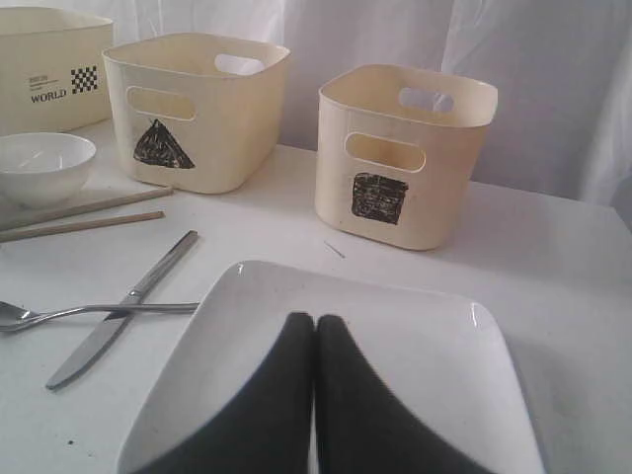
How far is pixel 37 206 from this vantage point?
523 millimetres

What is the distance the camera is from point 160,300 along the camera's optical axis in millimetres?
417

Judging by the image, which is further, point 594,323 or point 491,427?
point 594,323

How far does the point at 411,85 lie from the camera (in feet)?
2.173

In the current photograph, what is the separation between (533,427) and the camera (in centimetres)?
30.8

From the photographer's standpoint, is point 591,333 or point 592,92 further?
point 592,92

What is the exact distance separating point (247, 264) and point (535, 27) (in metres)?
0.519

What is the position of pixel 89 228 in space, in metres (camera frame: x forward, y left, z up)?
(0.508, 0.233, -0.014)

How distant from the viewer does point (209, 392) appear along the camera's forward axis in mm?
331

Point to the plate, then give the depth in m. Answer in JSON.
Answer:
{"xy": [415, 341], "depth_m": 0.389}

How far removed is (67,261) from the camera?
17.93 inches

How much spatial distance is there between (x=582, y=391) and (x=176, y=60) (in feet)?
2.110

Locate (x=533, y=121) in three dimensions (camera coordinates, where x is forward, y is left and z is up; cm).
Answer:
(71.6, -32.0, 13.6)

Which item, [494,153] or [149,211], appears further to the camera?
[494,153]

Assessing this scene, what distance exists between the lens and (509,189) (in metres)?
0.699

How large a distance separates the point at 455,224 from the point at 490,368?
251mm

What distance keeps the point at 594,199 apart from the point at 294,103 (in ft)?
1.576

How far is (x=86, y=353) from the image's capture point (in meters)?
0.358
